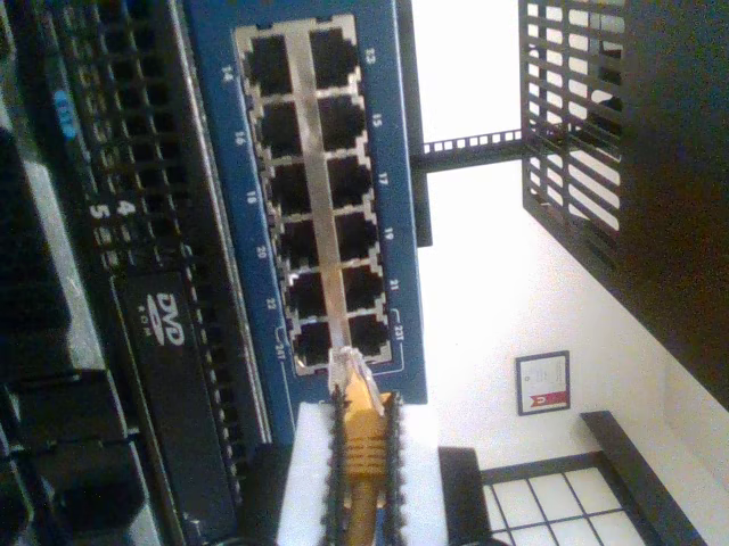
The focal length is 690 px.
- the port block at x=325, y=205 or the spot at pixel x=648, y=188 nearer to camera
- The port block at x=325, y=205 is nearer the lens.
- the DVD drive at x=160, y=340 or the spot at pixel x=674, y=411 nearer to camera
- The DVD drive at x=160, y=340 is nearer the lens.
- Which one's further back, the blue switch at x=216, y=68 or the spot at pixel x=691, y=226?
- The spot at pixel x=691, y=226 is the more distant one.
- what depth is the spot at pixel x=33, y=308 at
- Its depth is about 15.2 centimetres.
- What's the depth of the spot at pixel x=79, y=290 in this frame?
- I'd estimate 15.4 centimetres.
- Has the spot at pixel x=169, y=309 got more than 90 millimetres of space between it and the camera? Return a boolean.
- true
